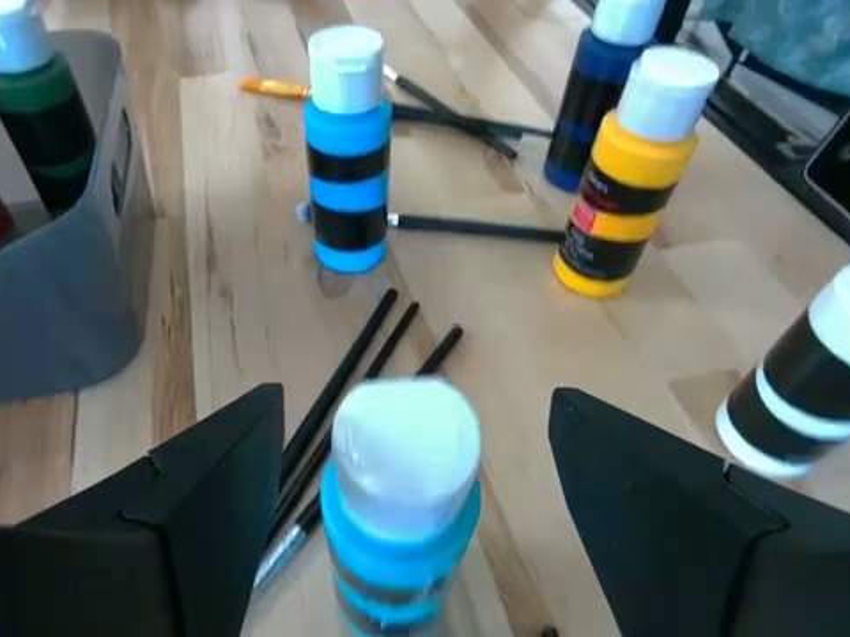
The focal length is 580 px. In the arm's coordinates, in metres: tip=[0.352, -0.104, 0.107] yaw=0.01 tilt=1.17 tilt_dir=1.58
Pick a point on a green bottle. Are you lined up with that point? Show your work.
Green bottle: at (30, 80)
Going straight down, the gripper lands at: (423, 423)
Gap right in the picture: about -0.142 m
Gap up in the picture: about 0.158 m
Picture right, in the arm's axes = (cos(yaw), sin(yaw)) = (cos(0.01), sin(0.01)) = (1.000, 0.010)
Picture up, in the arm's axes = (-sin(yaw), cos(yaw)) = (-0.010, 1.000)
Move = gap right * picture right + gap up * picture up = -0.142 * (1.000, 0.010) + 0.158 * (-0.010, 1.000) = (-0.144, 0.157) m
Target = tip + move = (0.352, -0.104) + (-0.144, 0.157) = (0.208, 0.053) m
Distance to move = sqrt((-0.144)^2 + 0.157^2) = 0.213 m
Lined up (within 0.02 m)? 0.213 >= 0.02, so no
